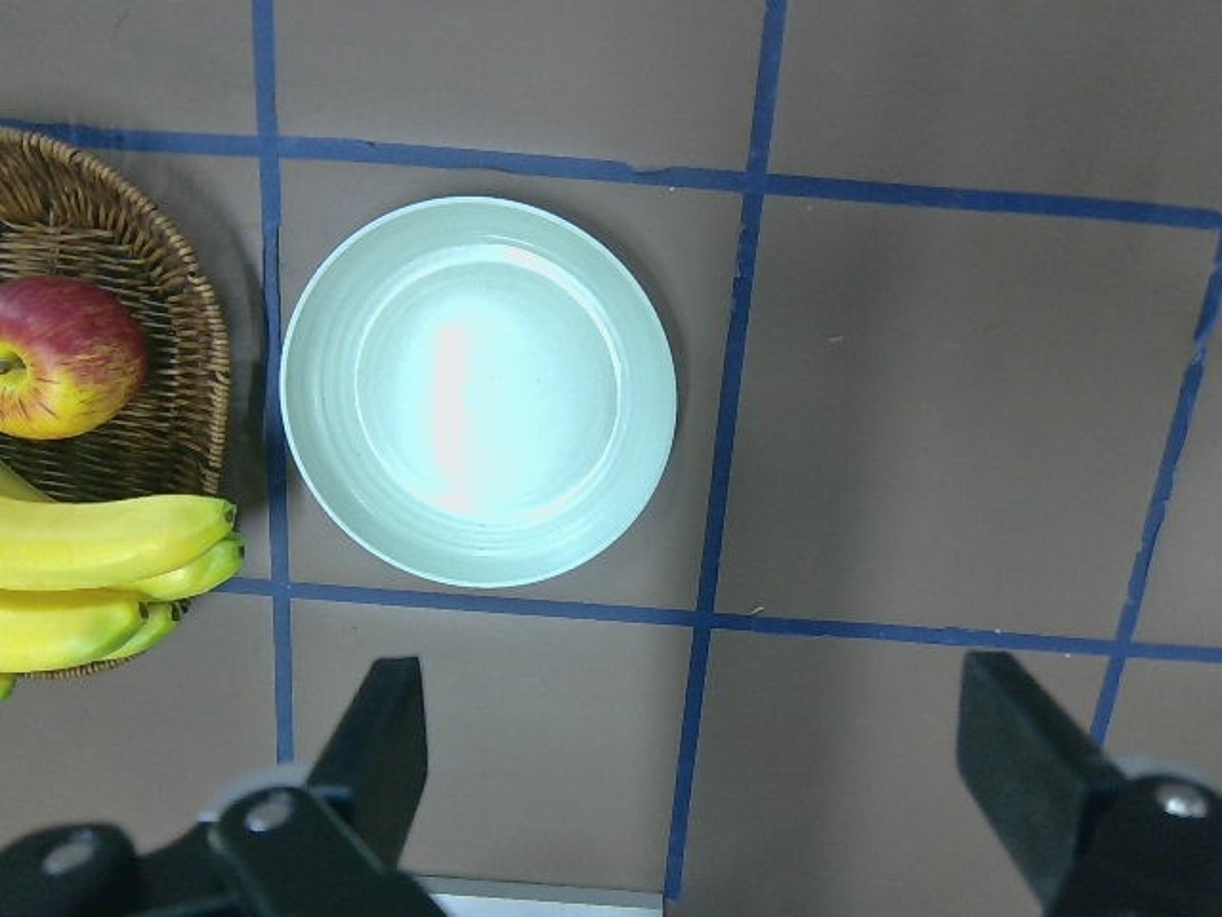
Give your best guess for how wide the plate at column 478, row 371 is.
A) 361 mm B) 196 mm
B
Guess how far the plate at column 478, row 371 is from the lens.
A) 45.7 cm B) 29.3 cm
A
